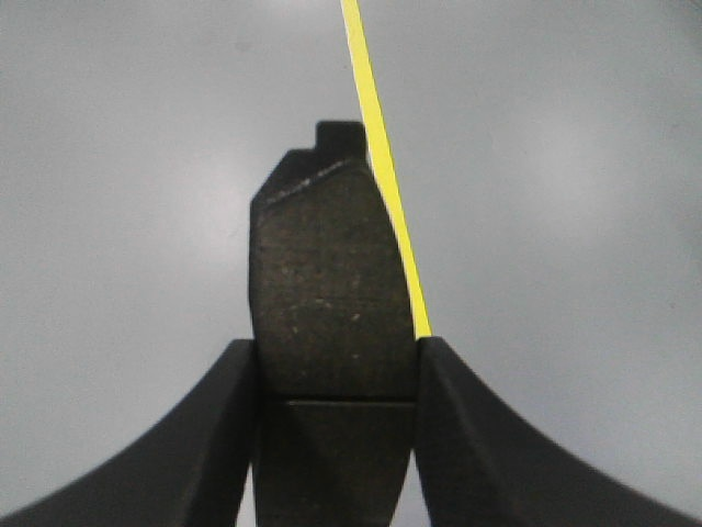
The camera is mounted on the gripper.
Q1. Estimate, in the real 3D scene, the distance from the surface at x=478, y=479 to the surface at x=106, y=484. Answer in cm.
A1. Around 4.7 cm, point to point.

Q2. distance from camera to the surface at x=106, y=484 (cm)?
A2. Around 6.7 cm.

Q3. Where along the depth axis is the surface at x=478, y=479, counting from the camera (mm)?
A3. Roughly 73 mm.

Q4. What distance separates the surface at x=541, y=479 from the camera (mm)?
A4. It's roughly 68 mm from the lens.

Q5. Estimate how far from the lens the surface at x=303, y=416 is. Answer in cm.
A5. That's 10.9 cm.

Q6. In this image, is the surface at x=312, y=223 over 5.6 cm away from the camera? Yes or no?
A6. Yes.

